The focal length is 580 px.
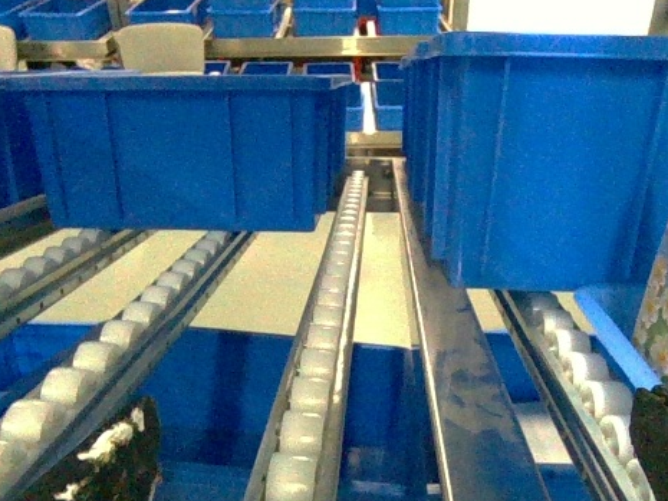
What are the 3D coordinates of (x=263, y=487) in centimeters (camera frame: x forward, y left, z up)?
(25.9, 3.2, -10.9)

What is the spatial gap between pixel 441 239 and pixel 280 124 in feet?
0.895

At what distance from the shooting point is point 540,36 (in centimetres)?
35.4

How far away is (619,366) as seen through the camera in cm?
29.5

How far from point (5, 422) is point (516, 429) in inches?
10.33

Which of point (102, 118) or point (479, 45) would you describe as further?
point (102, 118)

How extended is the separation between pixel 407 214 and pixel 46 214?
1.430ft

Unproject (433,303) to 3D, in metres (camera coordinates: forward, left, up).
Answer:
(0.392, -0.067, -0.036)

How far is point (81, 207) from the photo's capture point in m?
0.668

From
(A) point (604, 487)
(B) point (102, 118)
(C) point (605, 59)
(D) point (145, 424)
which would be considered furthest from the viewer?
(B) point (102, 118)

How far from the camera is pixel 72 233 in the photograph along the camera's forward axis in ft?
2.375

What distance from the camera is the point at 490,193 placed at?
15.31 inches

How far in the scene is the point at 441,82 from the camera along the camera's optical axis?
15.69 inches

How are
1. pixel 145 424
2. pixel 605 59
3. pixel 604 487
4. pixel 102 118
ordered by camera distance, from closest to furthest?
pixel 145 424
pixel 604 487
pixel 605 59
pixel 102 118

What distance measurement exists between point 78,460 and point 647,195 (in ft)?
1.313

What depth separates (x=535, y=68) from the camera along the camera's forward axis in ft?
1.183

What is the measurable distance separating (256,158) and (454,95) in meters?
0.302

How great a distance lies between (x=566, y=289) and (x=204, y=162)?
40.5cm

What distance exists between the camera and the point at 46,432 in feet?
1.012

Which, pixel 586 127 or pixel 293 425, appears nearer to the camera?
pixel 293 425

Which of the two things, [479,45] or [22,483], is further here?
[479,45]

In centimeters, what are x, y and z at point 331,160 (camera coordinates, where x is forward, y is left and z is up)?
(74.0, 0.4, 11.4)

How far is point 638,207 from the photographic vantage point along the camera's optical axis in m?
0.386
